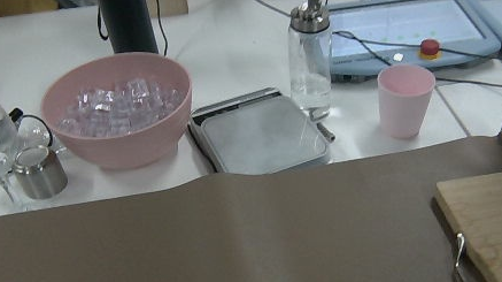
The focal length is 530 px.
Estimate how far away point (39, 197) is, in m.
0.692
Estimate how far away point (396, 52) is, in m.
0.856
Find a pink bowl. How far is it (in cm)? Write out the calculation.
Location: (136, 149)
Opposite edges: (41, 111), (188, 111)
Apparent size = 188 - 41 = 147 px
Actual size ≈ 18.8 cm
Depth = focal length * actual size / apparent size = 530 * 18.8 / 147 = 67.8 cm
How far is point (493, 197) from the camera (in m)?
0.504
